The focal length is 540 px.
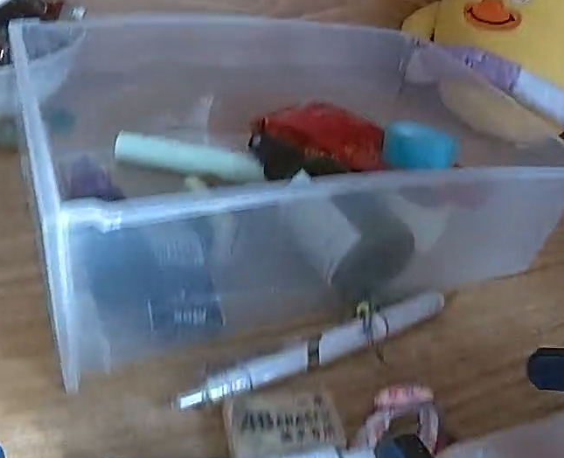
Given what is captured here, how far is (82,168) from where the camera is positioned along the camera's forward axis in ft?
0.79

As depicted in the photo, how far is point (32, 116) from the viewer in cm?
15.9

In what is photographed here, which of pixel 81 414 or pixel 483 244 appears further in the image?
pixel 483 244

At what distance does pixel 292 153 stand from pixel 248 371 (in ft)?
0.37

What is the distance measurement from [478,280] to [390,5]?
0.28 meters

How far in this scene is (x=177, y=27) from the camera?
26.6cm

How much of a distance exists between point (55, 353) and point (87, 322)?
0.04 m

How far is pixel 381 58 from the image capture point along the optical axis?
0.34 metres

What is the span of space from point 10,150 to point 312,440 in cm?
22.7

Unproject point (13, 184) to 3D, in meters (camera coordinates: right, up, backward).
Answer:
(-0.136, 0.026, -0.252)

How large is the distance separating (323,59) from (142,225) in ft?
0.72

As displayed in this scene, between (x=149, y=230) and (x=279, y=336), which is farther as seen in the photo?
(x=279, y=336)

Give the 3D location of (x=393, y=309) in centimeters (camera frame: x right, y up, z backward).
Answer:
(4.8, -3.3, -22.5)

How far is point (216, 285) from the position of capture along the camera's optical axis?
0.570 ft

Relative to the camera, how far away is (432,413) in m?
0.19

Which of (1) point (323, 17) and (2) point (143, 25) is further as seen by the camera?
(1) point (323, 17)

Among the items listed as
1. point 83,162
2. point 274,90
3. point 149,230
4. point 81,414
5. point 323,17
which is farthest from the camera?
point 323,17

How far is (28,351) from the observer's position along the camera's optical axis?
179 millimetres

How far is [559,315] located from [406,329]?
0.11 metres

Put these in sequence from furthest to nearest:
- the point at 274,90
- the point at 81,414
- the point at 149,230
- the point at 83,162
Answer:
the point at 274,90, the point at 83,162, the point at 81,414, the point at 149,230

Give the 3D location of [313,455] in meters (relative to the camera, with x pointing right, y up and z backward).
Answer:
(0.011, -0.070, -0.158)

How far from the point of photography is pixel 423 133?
0.27 m

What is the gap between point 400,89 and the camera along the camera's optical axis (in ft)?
1.20
